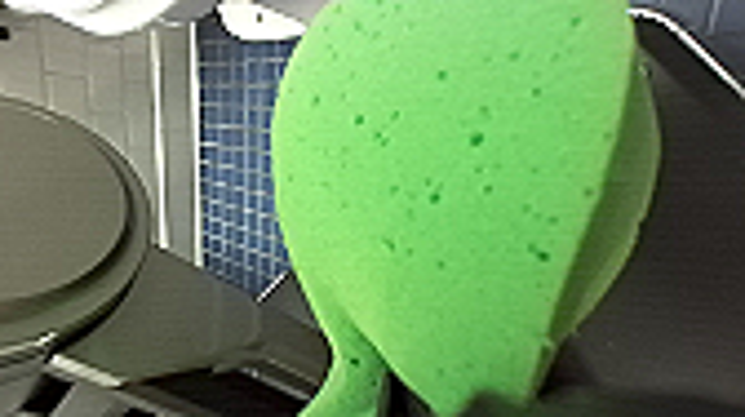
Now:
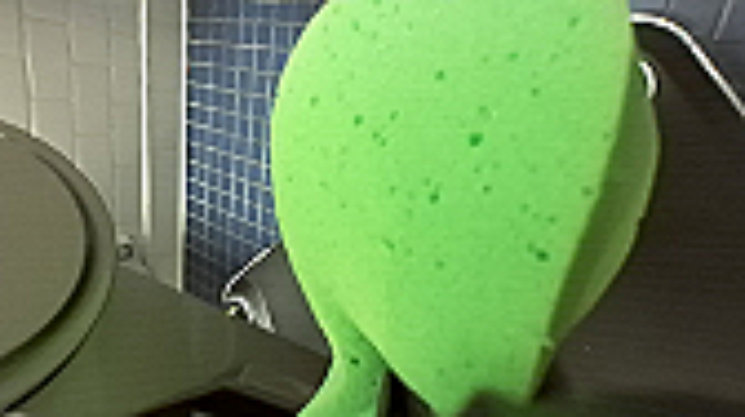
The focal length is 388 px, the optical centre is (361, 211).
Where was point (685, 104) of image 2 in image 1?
[678, 84]
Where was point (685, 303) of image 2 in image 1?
[707, 285]
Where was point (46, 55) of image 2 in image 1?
[67, 107]
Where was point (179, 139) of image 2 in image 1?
[193, 178]
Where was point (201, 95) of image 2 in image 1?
[213, 134]
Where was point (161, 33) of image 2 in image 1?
[173, 79]
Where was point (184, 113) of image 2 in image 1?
[197, 153]
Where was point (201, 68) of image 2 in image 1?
[212, 109]
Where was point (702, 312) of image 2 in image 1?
[727, 293]
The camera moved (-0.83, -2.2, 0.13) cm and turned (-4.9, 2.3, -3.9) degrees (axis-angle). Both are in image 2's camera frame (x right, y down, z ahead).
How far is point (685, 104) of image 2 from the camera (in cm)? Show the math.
In image 1: (678, 84)
Lens distortion: small
Corrected for the turn = (678, 84) rotated by (4.9, -2.3, 3.9) degrees = (670, 73)
Shift in y = 73 − 104 = -31 px
Pixels from centre = 73 − 211 = -138 px
Depth = (focal length × move down − pixels from centre × move ahead) / shift = (388 × (-2.2) − (-138) × 0.13) / (-31) = (-853.6 − (-17.94)) / (-31) = -835.66 / (-31) = 27.0 cm
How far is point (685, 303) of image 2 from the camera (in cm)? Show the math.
In image 1: (707, 285)
Lens distortion: small
Corrected for the turn = (707, 285) rotated by (4.9, -2.3, 3.9) degrees = (671, 271)
Shift in y = 271 − 303 = -32 px
Pixels from centre = 271 − 211 = 60 px
Depth = (focal length × move down − pixels from centre × move ahead) / shift = (388 × (-2.2) − 60 × 0.13) / (-32) = (-853.6 − 7.8) / (-32) = -861.4 / (-32) = 26.9 cm
